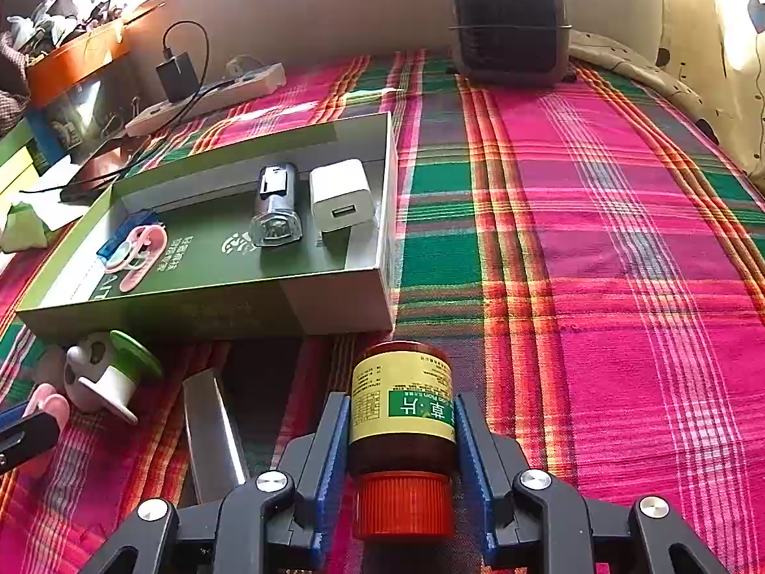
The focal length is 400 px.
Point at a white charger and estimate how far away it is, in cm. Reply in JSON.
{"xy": [340, 195], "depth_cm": 19.8}
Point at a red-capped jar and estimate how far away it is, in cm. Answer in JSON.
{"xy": [401, 456], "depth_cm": 9.5}
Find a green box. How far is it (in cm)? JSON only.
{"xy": [340, 288], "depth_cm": 14.5}
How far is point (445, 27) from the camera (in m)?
0.469
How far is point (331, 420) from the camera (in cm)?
10.1
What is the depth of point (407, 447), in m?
0.096
